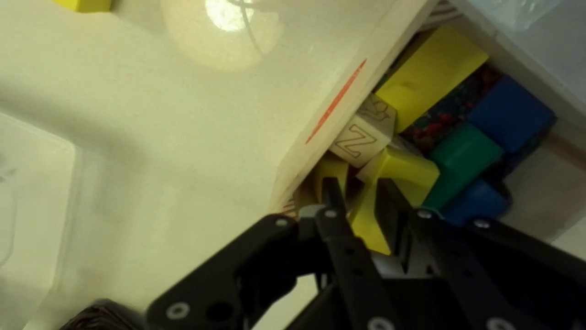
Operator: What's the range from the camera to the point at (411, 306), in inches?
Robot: Around 3.3 inches.
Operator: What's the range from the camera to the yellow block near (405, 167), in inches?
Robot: Around 6.9 inches.
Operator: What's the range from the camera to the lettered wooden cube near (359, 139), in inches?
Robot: Around 7.2 inches.
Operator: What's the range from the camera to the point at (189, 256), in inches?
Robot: Around 10.6 inches.
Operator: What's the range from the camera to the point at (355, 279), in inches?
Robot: Around 3.4 inches.
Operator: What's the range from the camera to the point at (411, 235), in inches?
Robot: Around 4.6 inches.
